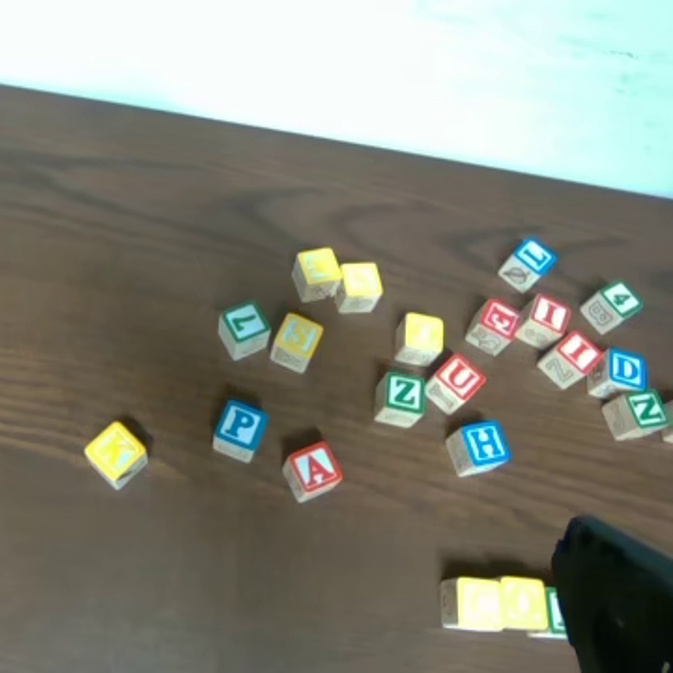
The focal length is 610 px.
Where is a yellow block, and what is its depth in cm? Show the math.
Location: (526, 614)
Edge pixels: (522, 579), (526, 629)
Size in pixels = √((526 - 522)² + (629 - 579)²) = 50 px
True size ≈ 3.0 cm
Distance from the camera = focal length · true size / size in pixels = 610 · 3.0 / 50 = 36.6 cm
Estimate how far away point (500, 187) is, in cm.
59.4
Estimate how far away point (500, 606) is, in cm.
39.0
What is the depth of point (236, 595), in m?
0.40
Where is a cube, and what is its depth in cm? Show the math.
Location: (114, 451)
Edge pixels: (99, 436), (133, 473)
Size in pixels = √((133 - 99)² + (473 - 436)²) = 50 px
True size ≈ 3.4 cm
Distance from the camera = focal length · true size / size in pixels = 610 · 3.4 / 50 = 41.5 cm
